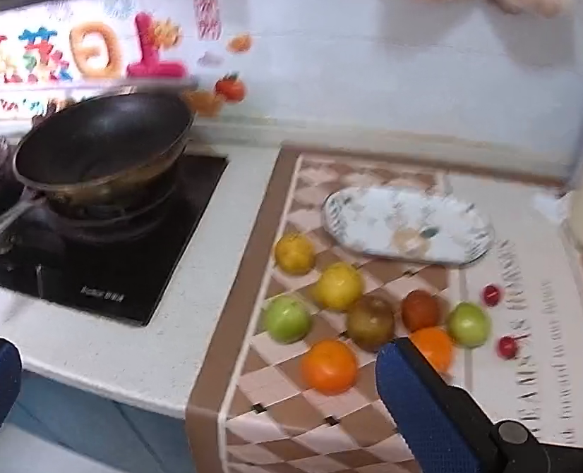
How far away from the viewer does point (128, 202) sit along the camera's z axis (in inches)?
23.80

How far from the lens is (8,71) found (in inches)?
31.85

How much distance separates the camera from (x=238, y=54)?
746 millimetres

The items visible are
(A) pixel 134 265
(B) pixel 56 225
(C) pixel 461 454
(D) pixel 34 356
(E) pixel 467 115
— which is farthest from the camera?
(E) pixel 467 115

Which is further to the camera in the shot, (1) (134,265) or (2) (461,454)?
(1) (134,265)

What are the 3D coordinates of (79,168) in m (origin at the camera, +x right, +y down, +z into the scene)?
(-0.369, -0.119, 0.686)

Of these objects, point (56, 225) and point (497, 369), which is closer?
point (497, 369)

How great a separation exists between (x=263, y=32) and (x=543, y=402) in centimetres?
72.6

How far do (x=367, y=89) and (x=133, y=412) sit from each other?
663 millimetres

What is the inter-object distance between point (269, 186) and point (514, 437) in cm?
70.1

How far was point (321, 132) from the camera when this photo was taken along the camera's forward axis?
0.83 metres

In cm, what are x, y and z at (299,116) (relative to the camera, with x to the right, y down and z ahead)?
(2.1, -23.2, 82.3)

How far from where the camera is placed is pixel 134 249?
63.6cm

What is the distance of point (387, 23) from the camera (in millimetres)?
666

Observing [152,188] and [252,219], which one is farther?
[252,219]

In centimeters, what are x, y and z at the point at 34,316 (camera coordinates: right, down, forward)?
(-36.2, 12.2, 53.5)

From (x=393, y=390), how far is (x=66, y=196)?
1.783 ft

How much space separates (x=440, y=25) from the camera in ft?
2.14

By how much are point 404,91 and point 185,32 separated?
1.378ft

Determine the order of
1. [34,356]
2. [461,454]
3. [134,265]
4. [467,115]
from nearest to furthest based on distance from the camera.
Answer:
1. [461,454]
2. [34,356]
3. [134,265]
4. [467,115]

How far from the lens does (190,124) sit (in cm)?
61.1

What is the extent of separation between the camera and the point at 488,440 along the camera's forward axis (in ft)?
0.25

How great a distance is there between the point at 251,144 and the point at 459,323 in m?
0.54
